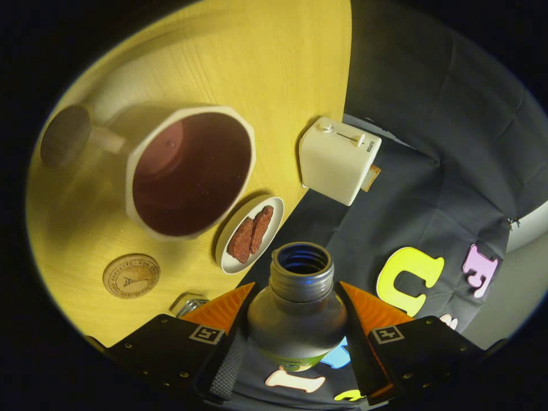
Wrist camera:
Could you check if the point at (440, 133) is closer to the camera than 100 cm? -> yes
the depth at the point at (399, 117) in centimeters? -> 64.0 cm
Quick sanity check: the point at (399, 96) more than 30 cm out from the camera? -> yes
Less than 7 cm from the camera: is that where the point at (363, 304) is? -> no
